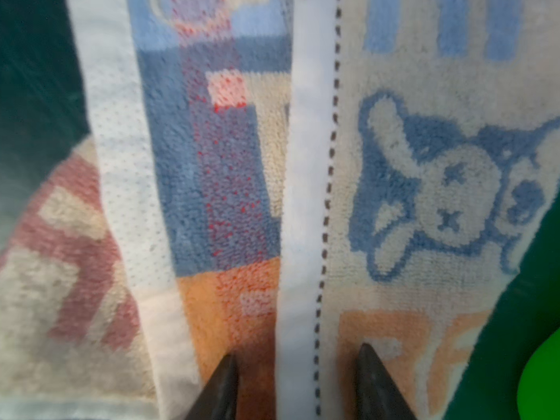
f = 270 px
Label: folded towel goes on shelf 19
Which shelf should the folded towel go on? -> Shelf 19
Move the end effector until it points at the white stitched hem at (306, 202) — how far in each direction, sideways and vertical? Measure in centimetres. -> 0.9 to the right, 5.1 up
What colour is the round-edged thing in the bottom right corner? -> It is bright green.
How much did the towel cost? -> I can't tell the towel's price from a photo.
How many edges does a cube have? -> Twelve edges
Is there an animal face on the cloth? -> Yes, there is.
